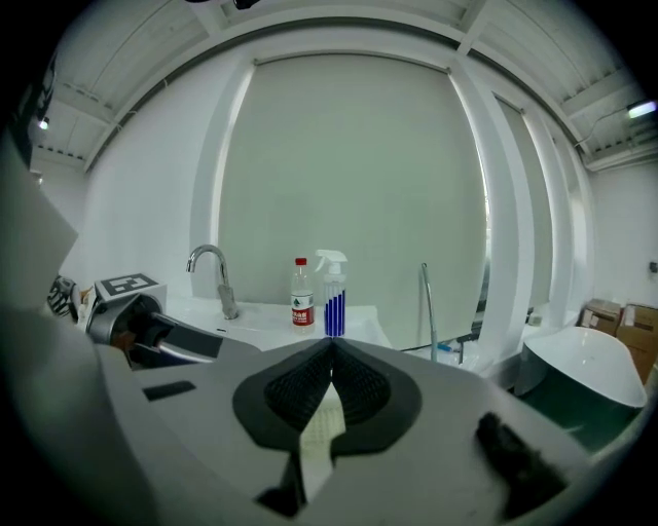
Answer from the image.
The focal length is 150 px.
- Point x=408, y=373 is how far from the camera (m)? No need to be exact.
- 0.06 m.
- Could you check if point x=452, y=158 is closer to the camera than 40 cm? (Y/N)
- N.
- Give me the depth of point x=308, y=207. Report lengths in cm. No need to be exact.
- 68 cm.
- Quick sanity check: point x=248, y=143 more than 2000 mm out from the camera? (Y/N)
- N.
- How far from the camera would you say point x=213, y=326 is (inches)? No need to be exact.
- 17 in.
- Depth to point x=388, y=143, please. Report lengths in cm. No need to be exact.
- 65 cm.
